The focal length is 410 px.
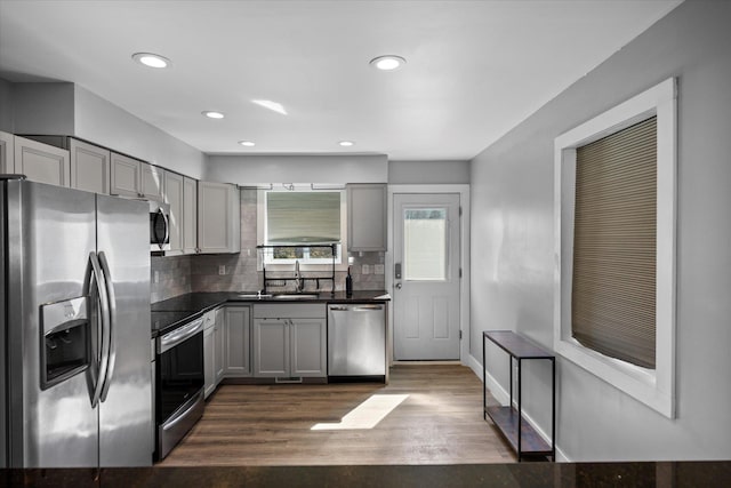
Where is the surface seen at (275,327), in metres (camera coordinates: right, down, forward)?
(-0.93, 0.86, 4.28)

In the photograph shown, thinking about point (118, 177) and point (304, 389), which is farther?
point (304, 389)

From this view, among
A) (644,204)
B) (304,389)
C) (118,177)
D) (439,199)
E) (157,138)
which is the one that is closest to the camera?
(644,204)

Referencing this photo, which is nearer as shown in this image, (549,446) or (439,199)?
(549,446)

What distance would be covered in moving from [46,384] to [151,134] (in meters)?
2.34

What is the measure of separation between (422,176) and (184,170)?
2626mm

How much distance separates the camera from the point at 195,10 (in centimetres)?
170

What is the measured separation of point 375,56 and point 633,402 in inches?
84.1

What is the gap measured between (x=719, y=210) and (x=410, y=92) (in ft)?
5.69

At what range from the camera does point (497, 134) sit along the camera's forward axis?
374 cm

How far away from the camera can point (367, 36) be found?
1913mm

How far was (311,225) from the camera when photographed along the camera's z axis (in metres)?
4.89

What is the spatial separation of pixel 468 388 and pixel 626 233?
256cm

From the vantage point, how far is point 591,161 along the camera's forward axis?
248 cm

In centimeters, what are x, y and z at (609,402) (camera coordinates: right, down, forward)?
(129, 84, 218)

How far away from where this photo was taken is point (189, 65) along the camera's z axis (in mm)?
2229

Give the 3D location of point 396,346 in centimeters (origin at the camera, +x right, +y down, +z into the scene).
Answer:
(38, 124, 500)

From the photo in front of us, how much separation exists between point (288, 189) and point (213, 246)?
1084 mm

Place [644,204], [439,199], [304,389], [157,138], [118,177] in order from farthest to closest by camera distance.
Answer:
[439,199], [304,389], [157,138], [118,177], [644,204]

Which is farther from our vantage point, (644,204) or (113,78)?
(113,78)

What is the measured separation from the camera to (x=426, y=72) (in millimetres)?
2326

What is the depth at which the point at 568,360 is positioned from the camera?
261 centimetres

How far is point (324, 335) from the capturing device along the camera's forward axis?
4270mm
